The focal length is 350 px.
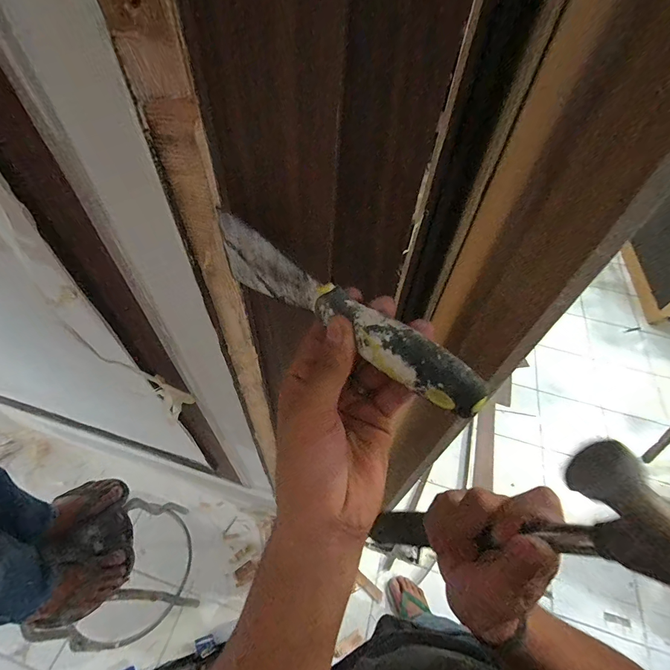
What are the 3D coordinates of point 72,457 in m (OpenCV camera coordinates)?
(-1.054, 0.494, 1.404)

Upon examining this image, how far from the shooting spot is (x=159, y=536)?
1.364m

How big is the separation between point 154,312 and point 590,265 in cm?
41.2

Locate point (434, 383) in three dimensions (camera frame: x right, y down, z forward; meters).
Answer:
(0.049, 0.024, 0.172)

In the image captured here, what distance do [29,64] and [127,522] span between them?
0.989m

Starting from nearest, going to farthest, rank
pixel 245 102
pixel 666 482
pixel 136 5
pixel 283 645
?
pixel 136 5
pixel 245 102
pixel 283 645
pixel 666 482

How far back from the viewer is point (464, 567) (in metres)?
0.245

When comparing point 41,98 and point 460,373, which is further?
point 41,98

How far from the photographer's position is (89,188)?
28.4cm

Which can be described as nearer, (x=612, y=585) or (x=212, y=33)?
(x=212, y=33)

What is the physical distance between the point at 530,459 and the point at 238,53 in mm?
1823

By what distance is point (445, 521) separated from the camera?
258 millimetres

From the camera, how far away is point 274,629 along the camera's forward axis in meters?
0.217

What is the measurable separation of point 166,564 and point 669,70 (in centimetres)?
174.5

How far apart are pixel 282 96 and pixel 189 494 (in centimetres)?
159.2

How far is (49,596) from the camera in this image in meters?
0.733

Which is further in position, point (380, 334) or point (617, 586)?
point (617, 586)

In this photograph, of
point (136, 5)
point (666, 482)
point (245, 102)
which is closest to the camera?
point (136, 5)

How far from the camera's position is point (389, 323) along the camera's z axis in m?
0.186

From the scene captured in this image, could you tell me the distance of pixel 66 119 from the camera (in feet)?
0.809

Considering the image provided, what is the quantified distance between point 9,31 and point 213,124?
142 millimetres

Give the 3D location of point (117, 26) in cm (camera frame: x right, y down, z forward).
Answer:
(-9.3, -13.2, 15.0)

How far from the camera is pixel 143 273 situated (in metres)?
0.359
